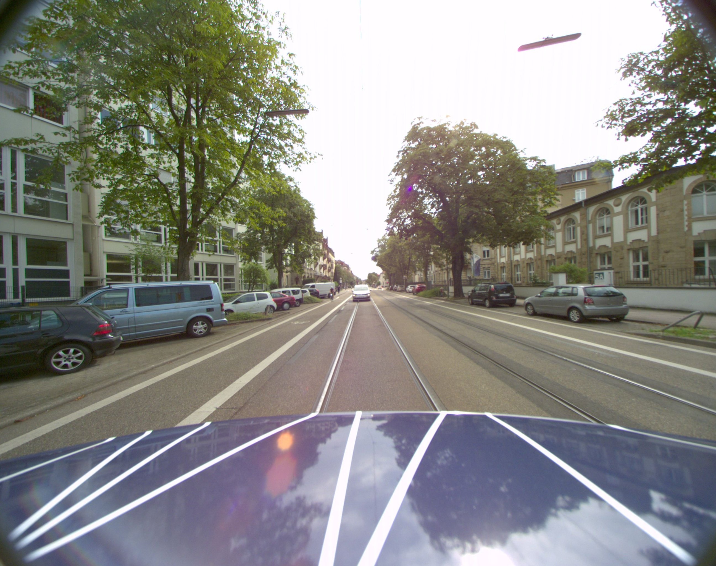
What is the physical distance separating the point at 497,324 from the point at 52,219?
20.4 metres

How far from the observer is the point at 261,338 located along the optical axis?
875 cm

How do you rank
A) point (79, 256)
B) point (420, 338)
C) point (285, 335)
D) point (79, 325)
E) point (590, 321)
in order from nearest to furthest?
point (79, 325) → point (420, 338) → point (285, 335) → point (590, 321) → point (79, 256)

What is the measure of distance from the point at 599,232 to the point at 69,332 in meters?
30.1

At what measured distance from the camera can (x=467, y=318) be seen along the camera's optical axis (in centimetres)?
1167

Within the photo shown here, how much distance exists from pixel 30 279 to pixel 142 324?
894 cm

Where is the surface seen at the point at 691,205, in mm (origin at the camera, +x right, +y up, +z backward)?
(20013, 4831, -15175)

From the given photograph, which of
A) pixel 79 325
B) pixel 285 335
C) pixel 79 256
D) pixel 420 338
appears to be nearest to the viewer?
pixel 79 325

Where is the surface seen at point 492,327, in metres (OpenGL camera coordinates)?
(4.90, -1.52, -9.26)

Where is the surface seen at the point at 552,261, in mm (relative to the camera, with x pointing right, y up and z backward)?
(19831, 2513, -25890)

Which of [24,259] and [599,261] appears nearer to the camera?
[24,259]

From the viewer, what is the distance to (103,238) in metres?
16.1

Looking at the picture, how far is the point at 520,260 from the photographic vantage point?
30208 millimetres

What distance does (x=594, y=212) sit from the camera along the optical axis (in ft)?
66.9

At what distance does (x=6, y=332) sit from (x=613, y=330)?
16108 millimetres

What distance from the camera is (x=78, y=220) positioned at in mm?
12342

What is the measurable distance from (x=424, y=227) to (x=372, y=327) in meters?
18.3

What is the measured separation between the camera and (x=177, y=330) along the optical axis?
8170 millimetres

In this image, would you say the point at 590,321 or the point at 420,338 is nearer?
the point at 420,338

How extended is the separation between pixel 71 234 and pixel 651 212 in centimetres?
3326

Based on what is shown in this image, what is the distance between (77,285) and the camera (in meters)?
12.3

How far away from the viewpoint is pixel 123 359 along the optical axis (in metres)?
6.73

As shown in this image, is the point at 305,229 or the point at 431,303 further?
the point at 305,229
